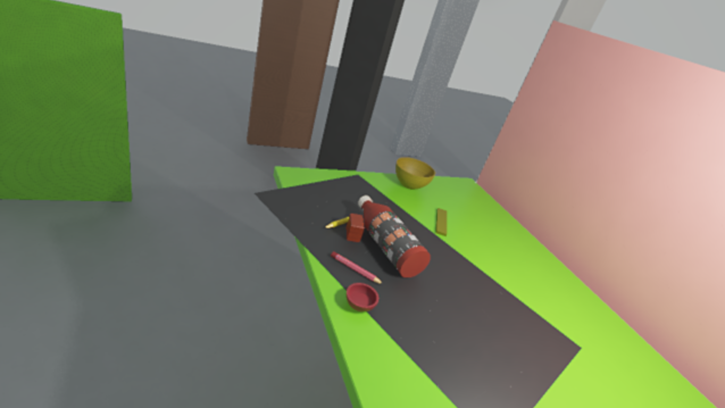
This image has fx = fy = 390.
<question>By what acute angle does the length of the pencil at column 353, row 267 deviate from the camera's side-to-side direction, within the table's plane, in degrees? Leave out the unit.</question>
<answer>30</answer>
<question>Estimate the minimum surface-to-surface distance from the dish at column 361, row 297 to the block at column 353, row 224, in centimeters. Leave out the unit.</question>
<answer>14.5</answer>
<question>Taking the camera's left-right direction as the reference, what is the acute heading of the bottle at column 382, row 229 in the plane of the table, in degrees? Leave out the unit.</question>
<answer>62</answer>
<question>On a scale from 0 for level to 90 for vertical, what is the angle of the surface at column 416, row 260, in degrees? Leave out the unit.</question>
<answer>90</answer>
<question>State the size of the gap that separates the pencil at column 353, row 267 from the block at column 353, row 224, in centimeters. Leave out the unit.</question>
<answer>6.1</answer>
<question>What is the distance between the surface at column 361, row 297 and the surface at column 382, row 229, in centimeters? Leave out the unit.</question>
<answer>16.5</answer>
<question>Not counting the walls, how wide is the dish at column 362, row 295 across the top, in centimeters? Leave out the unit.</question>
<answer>5.0</answer>
